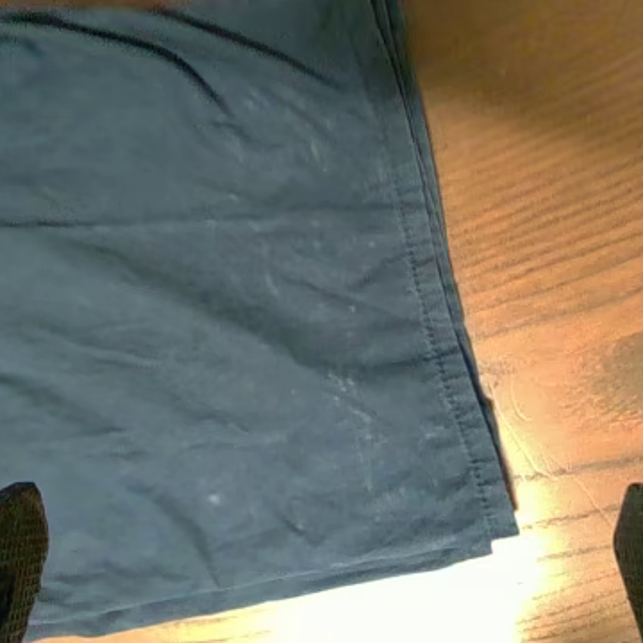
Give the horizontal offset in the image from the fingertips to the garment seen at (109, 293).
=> About 114 millimetres to the left, I think.
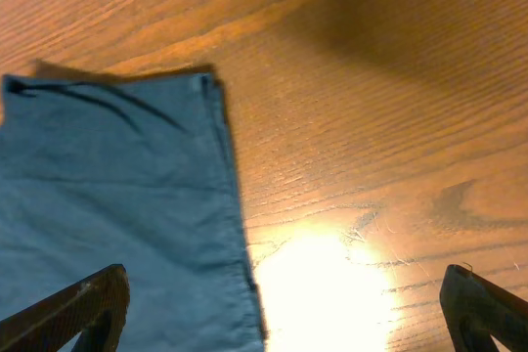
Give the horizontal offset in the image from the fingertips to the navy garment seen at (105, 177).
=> About 183 millimetres to the left, I think.
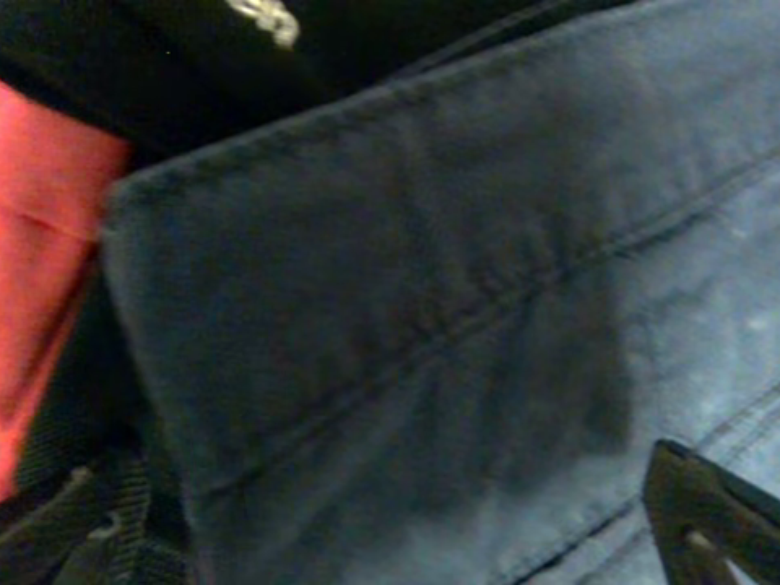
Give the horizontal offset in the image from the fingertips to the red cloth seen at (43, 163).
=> About 54 millimetres to the left, I think.
